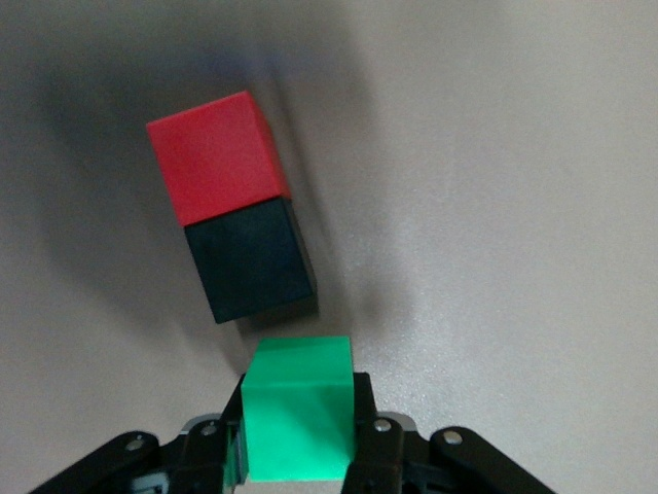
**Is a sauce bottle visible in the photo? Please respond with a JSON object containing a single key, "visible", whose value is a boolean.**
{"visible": false}

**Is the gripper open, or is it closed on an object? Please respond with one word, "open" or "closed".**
Closed

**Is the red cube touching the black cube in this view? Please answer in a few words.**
Yes, it is.

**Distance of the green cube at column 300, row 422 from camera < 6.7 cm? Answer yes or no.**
No

